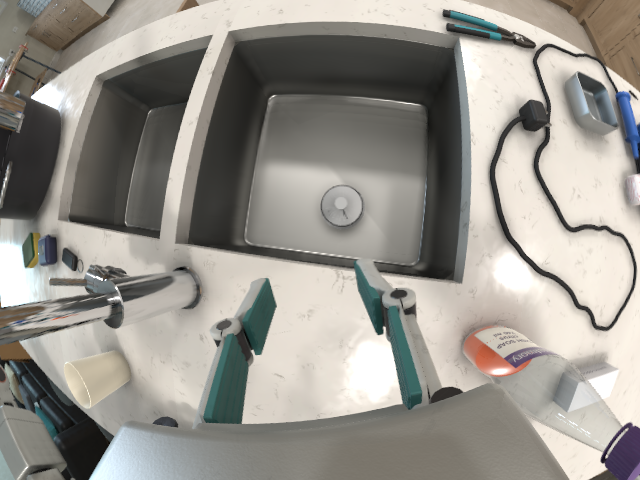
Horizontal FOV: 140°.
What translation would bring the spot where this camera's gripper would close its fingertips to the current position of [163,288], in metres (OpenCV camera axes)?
(-0.161, 0.015, 0.071)

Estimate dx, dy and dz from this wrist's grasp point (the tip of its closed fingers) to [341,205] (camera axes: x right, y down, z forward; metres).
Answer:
(0.042, -0.098, 0.293)

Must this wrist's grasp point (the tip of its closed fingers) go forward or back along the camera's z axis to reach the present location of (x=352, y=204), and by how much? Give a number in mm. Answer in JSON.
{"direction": "forward", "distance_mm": 315}

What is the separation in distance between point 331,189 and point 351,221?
0.236 ft

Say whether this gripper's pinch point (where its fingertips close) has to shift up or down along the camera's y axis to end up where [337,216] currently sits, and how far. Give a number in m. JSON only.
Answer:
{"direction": "up", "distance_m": 0.080}

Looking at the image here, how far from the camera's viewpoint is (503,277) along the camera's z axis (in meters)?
0.255

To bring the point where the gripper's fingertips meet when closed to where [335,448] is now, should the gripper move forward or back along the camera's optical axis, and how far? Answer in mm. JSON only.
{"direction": "back", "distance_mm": 131}

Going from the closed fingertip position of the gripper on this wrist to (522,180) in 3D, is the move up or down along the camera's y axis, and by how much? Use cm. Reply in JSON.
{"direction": "up", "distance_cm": 11.0}

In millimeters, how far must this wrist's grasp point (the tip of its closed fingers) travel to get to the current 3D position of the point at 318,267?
118

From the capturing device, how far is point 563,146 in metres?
0.241

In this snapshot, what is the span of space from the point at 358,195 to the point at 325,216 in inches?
2.91

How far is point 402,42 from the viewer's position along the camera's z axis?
31.3 cm

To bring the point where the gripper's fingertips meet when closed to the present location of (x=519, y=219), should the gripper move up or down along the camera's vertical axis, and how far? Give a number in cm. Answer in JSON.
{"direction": "up", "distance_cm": 6.1}

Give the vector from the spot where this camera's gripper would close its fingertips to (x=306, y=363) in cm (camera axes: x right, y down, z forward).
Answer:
(-1.2, 10.9, 11.7)

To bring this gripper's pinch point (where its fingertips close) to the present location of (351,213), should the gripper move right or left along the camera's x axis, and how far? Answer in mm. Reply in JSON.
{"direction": "right", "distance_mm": 63}

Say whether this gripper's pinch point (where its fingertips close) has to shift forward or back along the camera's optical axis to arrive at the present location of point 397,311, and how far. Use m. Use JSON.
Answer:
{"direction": "back", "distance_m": 0.059}

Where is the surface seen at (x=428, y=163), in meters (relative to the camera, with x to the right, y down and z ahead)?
(0.217, -0.153, 0.479)

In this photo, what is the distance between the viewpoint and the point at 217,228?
1.391 ft

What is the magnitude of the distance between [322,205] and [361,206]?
0.241 ft

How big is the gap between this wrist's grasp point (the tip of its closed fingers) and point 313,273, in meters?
0.118
